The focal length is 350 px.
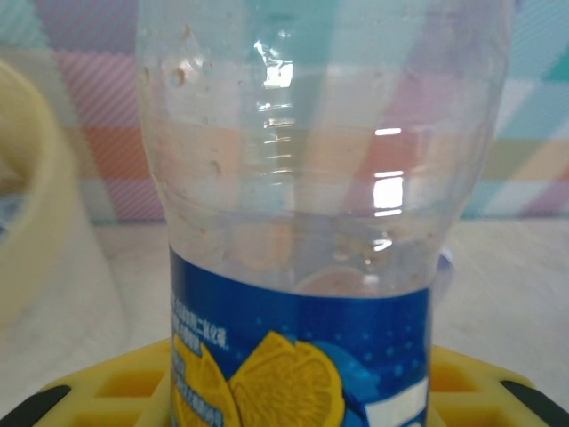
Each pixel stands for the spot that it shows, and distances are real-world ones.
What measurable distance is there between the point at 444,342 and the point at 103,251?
0.48 metres

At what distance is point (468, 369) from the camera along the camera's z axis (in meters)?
0.07

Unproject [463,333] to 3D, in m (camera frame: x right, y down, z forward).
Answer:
(0.255, 0.164, 0.479)

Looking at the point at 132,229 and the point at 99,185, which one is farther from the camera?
the point at 132,229

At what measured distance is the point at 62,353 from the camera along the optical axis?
32.0 centimetres

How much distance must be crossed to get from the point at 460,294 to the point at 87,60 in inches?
21.86

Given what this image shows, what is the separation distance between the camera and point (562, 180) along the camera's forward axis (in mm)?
574

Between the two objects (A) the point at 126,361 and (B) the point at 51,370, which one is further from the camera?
(B) the point at 51,370

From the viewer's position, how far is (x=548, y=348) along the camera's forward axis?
19.00 inches

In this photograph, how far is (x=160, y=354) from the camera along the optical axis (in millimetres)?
75

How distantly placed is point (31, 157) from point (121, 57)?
126 mm

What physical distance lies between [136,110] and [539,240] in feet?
2.18

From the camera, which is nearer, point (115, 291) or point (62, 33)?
point (62, 33)

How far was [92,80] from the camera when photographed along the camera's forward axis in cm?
34.5

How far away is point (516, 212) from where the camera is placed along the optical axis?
0.64m

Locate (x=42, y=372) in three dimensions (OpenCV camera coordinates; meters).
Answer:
(-0.214, 0.142, 0.311)

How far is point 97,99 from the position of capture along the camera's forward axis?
1.189 ft

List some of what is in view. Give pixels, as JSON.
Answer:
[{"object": "held bottle", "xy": [293, 222]}]
